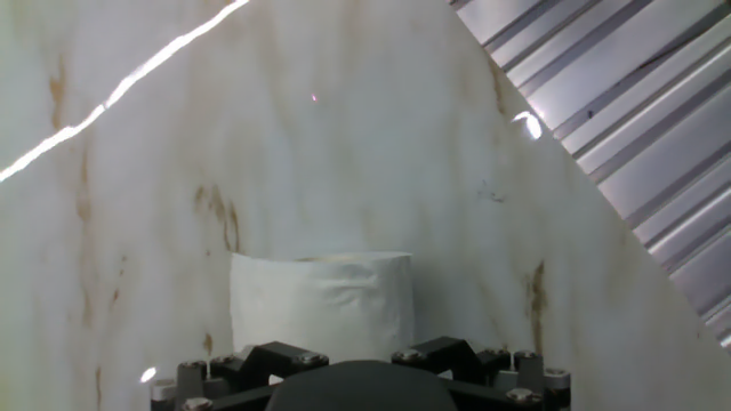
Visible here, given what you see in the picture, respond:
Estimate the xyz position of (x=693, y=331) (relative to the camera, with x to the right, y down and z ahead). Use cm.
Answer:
(22.4, 9.0, 35.8)

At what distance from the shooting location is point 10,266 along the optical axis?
1.246 feet

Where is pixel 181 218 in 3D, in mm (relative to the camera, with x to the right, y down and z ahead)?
(-137, 13, 377)

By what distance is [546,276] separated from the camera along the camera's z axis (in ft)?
1.192

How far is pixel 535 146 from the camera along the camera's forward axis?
36.8 centimetres

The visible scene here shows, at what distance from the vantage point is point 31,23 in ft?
1.276

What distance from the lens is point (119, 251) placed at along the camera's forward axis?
14.86 inches

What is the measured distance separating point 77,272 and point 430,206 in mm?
261

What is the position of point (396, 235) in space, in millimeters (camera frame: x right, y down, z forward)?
(20, 25, 369)

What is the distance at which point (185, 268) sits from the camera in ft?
1.230

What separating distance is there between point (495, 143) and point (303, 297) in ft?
0.607

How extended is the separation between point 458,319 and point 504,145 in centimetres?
12.8

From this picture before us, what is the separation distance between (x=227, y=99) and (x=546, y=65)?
23.2cm

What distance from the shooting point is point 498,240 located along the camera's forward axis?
0.366 m

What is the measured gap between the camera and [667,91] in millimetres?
367

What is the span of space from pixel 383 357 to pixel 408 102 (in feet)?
0.606

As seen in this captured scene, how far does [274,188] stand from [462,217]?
0.137m

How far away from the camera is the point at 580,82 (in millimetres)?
370
